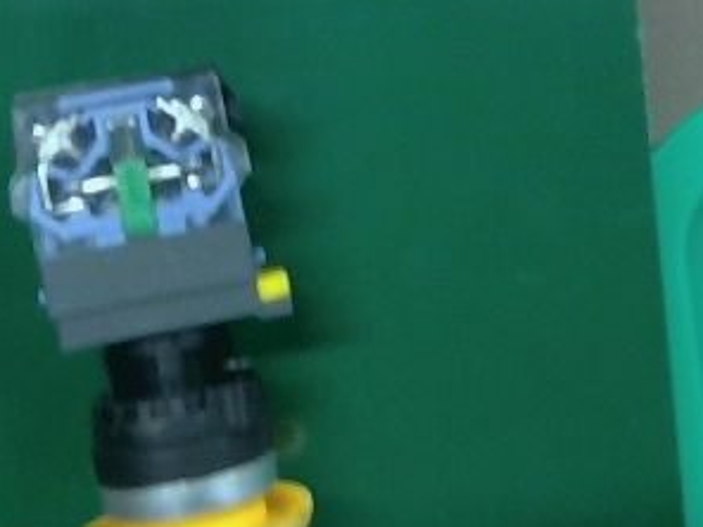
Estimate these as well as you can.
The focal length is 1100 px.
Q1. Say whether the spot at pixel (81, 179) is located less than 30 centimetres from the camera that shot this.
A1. Yep

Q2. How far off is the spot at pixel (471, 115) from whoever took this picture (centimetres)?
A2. Approximately 19.2 centimetres.

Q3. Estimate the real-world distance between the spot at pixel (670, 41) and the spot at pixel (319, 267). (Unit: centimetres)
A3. approx 12.5 centimetres

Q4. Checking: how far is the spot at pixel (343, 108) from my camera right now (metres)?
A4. 0.189 metres from the camera.

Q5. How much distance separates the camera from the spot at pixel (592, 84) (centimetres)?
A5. It's 19.3 centimetres away.

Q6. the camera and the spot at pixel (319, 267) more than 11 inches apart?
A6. Nope

